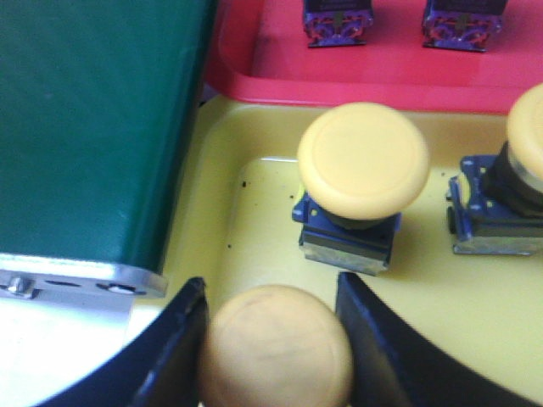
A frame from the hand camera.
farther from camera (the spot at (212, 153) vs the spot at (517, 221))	the spot at (212, 153)
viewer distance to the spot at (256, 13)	250 mm
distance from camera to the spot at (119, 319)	186 mm
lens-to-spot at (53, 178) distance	136 mm
